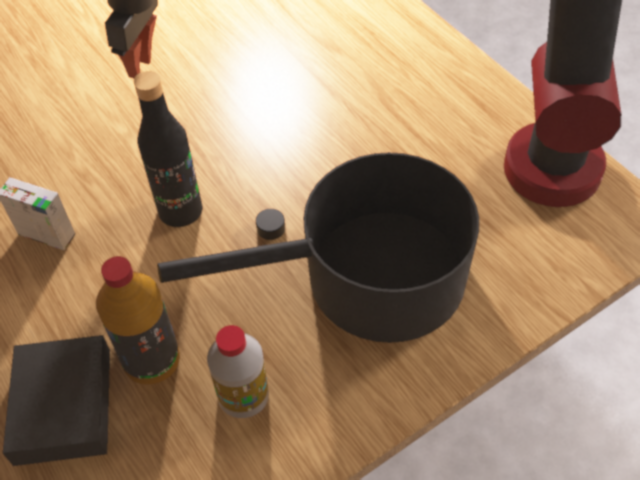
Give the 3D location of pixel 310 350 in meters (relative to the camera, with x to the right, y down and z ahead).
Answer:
(-0.011, 0.130, 1.001)

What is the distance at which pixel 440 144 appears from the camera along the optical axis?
3.896ft

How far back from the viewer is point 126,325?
87.5cm

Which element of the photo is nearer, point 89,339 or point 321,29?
point 89,339

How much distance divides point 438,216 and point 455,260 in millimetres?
60

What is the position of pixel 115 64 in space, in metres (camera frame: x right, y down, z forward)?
(-0.312, -0.268, 1.304)

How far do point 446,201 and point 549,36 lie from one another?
225mm

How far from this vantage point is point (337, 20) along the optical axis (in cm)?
135.0

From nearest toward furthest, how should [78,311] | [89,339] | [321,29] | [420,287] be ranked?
[420,287]
[89,339]
[78,311]
[321,29]

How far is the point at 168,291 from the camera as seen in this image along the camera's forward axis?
1056mm

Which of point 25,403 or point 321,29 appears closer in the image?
point 25,403

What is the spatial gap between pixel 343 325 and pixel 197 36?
1.894 feet

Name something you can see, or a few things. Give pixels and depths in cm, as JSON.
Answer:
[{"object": "box", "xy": [58, 401], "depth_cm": 93.1}, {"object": "bottle", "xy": [238, 372], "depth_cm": 87.8}]

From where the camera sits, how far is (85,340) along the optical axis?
0.975m

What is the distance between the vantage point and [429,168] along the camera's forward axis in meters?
1.025

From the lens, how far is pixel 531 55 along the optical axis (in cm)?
262.4

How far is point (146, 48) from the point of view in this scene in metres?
1.059

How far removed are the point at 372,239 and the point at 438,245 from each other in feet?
0.275
